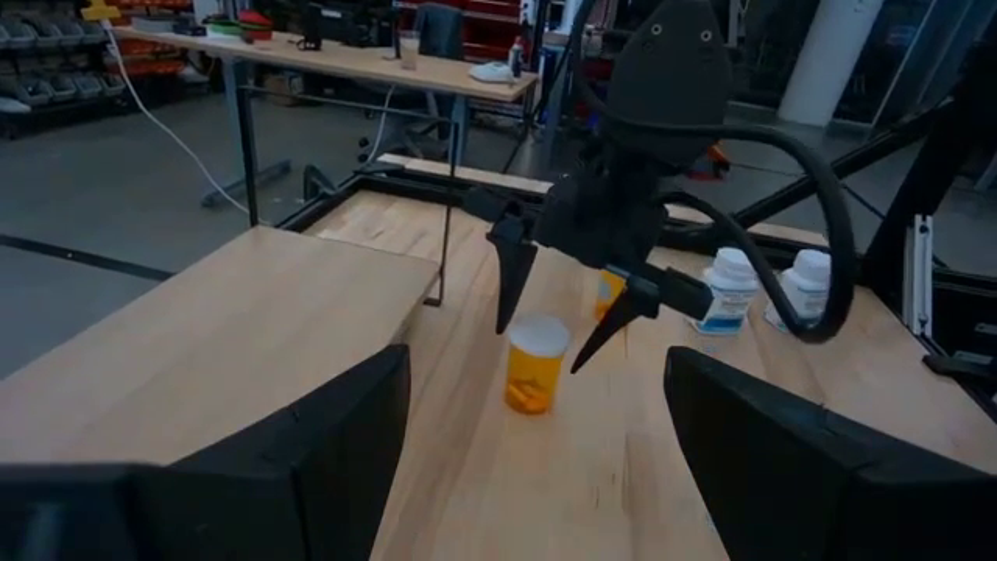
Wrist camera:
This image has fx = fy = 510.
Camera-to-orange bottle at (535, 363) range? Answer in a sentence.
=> The camera is 14.3 inches from the orange bottle at (535, 363).
